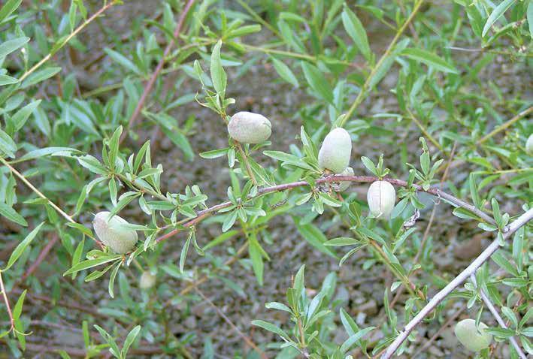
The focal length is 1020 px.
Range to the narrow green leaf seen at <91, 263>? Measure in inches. 22.0 in
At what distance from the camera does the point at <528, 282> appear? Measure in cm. 60.3 cm
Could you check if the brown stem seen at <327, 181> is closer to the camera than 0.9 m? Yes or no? yes
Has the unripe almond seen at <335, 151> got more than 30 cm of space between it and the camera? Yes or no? yes
